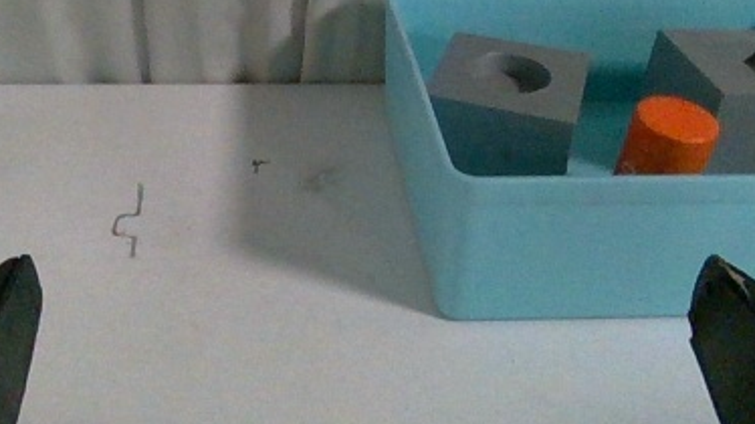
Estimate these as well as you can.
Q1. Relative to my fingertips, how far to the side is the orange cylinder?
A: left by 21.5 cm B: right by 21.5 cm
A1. B

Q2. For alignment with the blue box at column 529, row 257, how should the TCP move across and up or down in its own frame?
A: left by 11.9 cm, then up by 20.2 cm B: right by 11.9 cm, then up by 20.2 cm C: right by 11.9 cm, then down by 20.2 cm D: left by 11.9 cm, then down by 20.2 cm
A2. C

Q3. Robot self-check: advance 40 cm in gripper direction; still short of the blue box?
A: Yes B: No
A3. B

